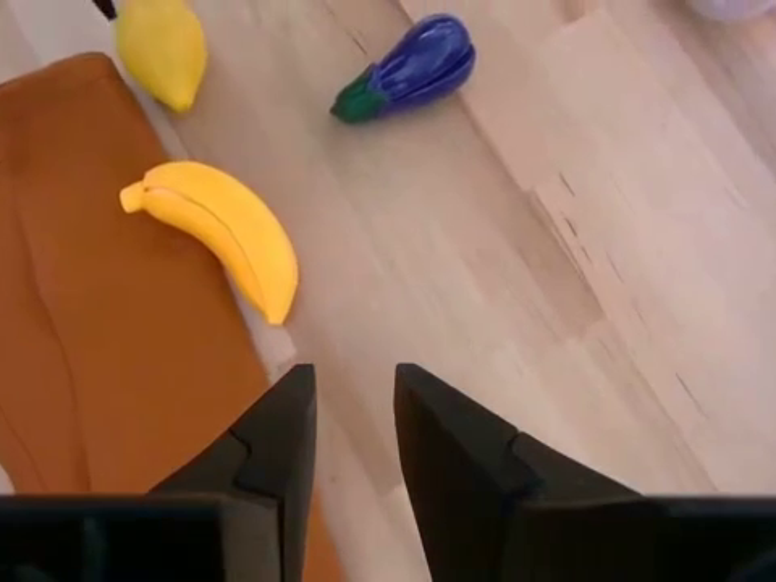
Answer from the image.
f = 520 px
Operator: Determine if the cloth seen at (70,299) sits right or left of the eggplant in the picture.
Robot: left
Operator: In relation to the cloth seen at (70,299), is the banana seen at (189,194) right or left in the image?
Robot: right
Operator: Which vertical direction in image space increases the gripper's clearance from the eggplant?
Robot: down
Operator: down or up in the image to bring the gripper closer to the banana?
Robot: up
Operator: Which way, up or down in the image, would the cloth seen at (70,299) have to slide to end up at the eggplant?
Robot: up
